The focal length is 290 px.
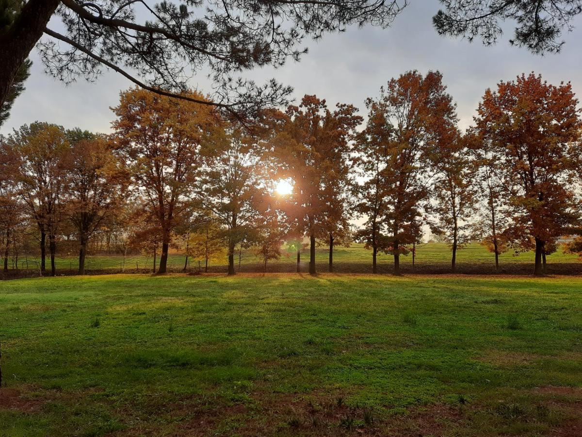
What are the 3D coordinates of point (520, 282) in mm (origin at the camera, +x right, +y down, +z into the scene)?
(13819, 3867, 17516)

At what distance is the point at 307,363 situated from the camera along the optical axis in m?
5.18

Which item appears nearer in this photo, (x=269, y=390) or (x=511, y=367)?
(x=269, y=390)

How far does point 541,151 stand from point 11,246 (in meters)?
49.5

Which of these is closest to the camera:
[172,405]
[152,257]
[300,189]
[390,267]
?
[172,405]

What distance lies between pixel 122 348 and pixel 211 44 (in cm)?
685

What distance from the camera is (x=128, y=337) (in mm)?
6703

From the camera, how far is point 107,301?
1144 centimetres

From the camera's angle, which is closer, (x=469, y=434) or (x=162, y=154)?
(x=469, y=434)

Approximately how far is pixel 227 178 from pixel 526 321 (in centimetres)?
2072

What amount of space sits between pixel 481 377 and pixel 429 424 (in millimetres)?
1857

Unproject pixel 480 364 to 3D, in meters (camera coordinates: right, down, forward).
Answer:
(3.36, 2.58, 5.14)

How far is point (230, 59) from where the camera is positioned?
6.88 m

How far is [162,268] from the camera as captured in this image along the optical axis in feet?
82.9

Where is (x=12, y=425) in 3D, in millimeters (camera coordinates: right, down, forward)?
(-3139, 2325, 3279)

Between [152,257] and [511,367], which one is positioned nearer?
[511,367]

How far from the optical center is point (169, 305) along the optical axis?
10.4 metres

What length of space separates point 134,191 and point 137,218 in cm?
240

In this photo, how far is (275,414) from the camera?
11.7 feet

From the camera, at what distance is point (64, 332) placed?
7.18 m

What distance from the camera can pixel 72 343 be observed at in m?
6.30

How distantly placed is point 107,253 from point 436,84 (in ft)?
165

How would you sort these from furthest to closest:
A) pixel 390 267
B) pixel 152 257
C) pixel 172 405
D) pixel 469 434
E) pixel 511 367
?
pixel 152 257, pixel 390 267, pixel 511 367, pixel 172 405, pixel 469 434
